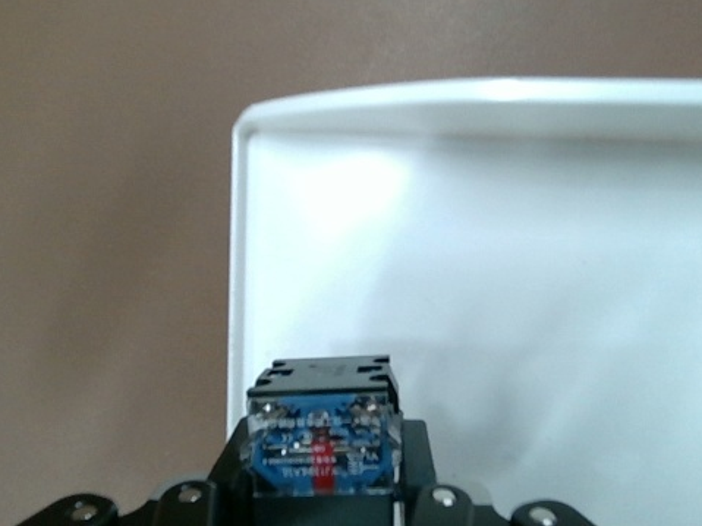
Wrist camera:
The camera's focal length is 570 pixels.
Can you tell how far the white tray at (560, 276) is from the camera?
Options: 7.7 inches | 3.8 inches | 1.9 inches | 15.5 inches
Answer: 7.7 inches
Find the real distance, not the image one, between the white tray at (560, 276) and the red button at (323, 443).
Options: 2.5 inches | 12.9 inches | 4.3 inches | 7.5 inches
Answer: 4.3 inches
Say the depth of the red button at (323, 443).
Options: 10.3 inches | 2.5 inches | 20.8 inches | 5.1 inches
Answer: 5.1 inches
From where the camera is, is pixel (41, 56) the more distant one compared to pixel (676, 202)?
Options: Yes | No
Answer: Yes
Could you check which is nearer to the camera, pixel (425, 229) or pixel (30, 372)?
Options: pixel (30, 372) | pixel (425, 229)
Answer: pixel (425, 229)
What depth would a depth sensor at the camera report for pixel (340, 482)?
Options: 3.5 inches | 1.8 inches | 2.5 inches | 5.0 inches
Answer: 5.0 inches
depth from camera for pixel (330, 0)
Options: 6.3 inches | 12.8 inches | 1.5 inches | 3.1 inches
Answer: 12.8 inches
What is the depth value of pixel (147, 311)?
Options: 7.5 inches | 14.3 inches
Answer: 14.3 inches
